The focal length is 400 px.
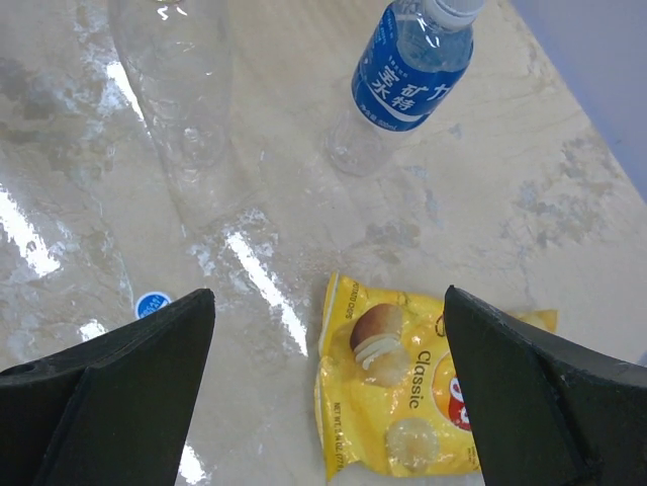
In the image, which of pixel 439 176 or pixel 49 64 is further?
pixel 439 176

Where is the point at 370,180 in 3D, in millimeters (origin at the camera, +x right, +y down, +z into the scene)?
(39, -68, 398)

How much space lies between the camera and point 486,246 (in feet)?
1.39

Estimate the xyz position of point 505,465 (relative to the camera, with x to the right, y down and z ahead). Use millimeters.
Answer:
(43, 53, 96)

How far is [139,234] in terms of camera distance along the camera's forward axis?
0.33 metres

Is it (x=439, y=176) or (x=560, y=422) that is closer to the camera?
(x=560, y=422)

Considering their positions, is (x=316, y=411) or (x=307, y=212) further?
(x=307, y=212)

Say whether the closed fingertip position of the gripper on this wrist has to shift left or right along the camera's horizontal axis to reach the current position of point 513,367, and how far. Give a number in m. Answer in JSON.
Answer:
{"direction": "right", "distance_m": 0.043}

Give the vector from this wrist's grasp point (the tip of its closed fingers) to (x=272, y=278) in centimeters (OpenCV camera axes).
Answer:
(-5.2, 0.9, 20.8)

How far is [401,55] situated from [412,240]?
0.656ft

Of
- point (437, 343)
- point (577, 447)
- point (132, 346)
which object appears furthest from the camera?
point (437, 343)

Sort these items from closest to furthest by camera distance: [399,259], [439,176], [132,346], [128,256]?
[132,346]
[128,256]
[399,259]
[439,176]

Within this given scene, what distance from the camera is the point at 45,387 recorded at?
0.209 ft

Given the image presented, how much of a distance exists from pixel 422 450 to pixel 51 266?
0.35 meters

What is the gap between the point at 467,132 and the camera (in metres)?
0.44

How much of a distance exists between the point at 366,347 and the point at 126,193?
245mm

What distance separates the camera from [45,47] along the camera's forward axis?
335mm

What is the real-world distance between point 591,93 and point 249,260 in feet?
1.50

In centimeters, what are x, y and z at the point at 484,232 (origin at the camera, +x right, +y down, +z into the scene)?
(16.4, -1.8, 42.5)

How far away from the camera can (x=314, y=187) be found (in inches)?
15.00

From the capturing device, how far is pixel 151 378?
0.325 feet

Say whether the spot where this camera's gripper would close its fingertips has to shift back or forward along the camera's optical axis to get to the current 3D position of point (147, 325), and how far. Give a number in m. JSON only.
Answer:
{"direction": "back", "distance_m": 0.045}

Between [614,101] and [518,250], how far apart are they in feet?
0.73

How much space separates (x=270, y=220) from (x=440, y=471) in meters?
0.27

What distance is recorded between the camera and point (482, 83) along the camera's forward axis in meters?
0.45

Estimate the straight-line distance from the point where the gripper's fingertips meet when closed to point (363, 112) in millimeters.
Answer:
190

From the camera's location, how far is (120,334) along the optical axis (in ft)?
0.32
